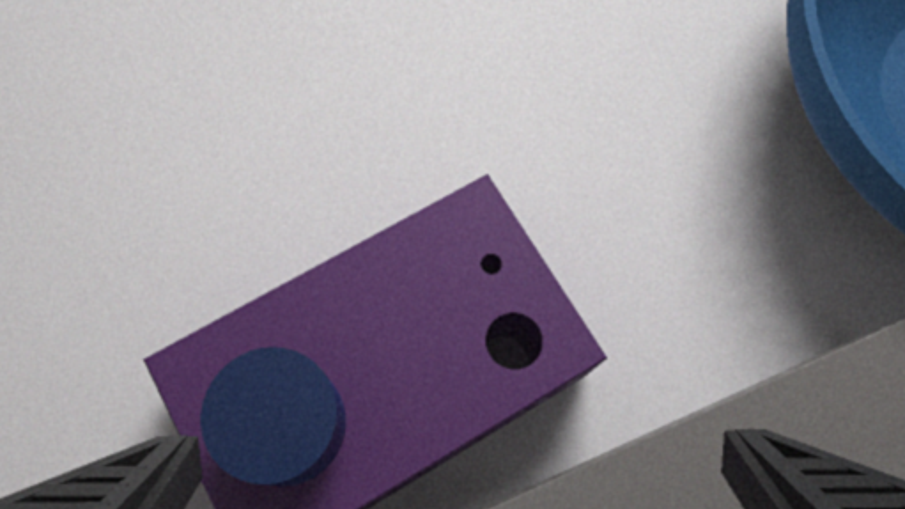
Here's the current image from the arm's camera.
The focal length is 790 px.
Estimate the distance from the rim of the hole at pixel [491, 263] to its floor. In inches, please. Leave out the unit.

0.4

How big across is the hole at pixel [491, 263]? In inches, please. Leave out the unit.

0.2

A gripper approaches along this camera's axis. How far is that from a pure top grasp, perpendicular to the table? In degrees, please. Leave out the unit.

18

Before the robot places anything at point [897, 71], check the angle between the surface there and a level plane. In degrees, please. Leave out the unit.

0

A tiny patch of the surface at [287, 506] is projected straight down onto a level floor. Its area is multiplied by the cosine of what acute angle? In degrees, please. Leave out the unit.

0

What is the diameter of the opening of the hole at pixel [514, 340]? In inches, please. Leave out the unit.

0.6

